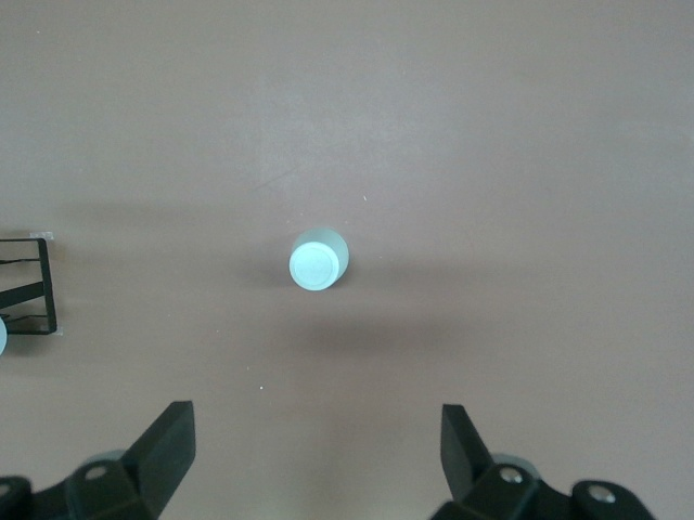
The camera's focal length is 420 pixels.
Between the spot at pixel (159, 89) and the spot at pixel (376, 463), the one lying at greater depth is the spot at pixel (376, 463).
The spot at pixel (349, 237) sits 55.1 cm from the camera.
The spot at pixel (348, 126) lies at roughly 52.8 cm from the camera.
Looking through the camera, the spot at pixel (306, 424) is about 59.5 cm away.
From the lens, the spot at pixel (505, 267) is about 55.4 cm away.
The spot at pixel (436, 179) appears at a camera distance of 53.7 cm.
